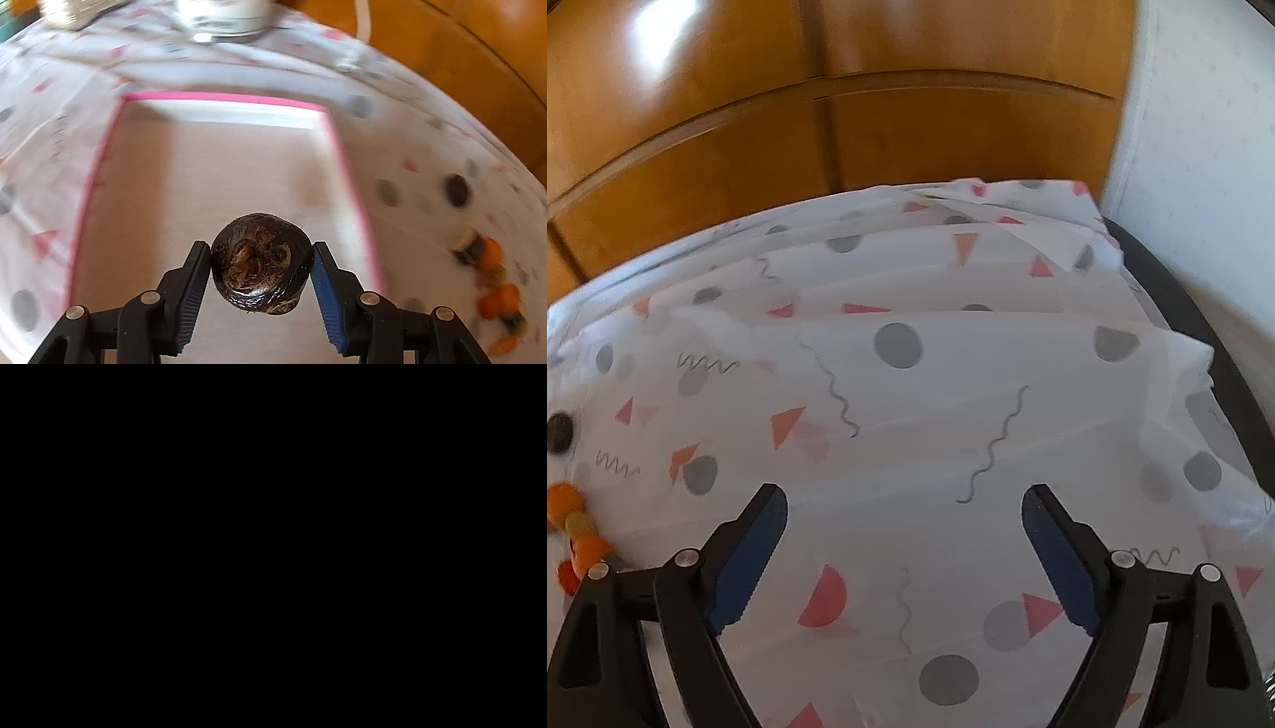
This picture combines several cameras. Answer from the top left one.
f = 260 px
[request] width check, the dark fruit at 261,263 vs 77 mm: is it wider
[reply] no
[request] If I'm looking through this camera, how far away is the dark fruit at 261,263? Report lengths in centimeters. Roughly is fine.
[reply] About 10 cm.
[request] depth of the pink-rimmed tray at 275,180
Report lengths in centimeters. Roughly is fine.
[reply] Roughly 21 cm from the viewpoint.
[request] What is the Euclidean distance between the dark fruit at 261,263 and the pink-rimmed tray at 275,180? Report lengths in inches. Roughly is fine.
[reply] That's roughly 5 in.
